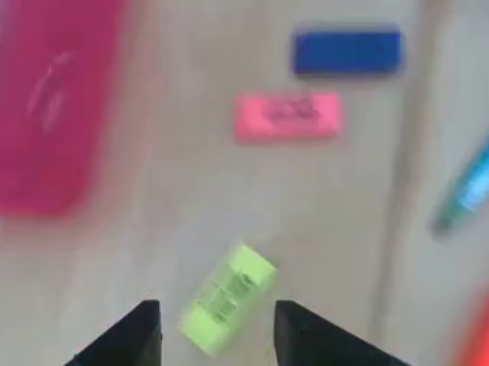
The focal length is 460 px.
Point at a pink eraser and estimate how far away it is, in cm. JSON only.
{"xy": [288, 116], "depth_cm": 21.4}
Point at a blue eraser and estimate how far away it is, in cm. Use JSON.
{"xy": [347, 51], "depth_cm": 21.3}
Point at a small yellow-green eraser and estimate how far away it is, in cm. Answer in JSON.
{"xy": [228, 299], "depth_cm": 20.3}
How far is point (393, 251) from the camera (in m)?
0.199
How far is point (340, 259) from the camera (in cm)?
20.2
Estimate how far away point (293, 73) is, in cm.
22.2
